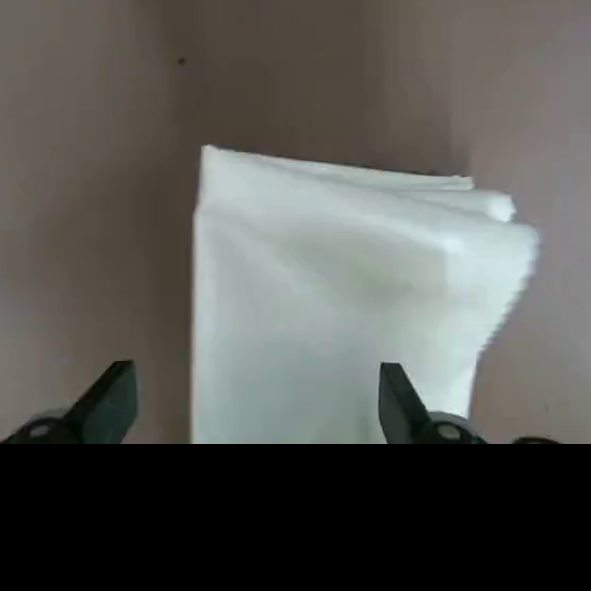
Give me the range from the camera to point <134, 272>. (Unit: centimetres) 22.7
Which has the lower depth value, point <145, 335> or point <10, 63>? point <10, 63>
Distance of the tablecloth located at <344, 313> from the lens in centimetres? 25.4
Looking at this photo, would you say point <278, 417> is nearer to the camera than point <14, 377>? No.
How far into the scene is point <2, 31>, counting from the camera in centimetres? 18.4
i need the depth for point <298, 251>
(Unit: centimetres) 24.1
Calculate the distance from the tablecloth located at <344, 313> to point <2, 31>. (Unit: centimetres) 22.7
